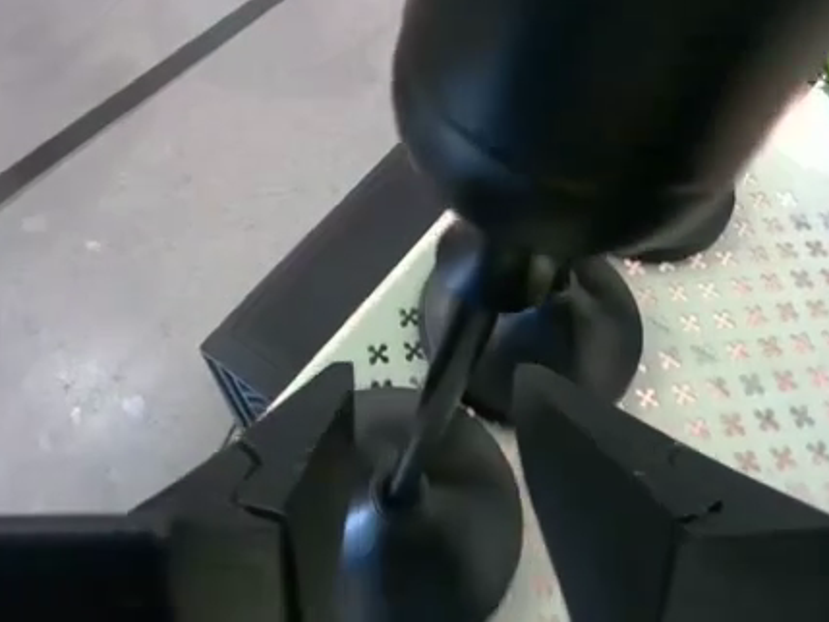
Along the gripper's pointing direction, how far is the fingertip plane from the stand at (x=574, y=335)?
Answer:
About 0.067m along the axis.
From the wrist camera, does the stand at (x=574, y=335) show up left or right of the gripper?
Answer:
My answer: right.
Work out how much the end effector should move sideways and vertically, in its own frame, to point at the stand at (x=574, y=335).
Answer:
Move 0.045m right and 0.021m down.
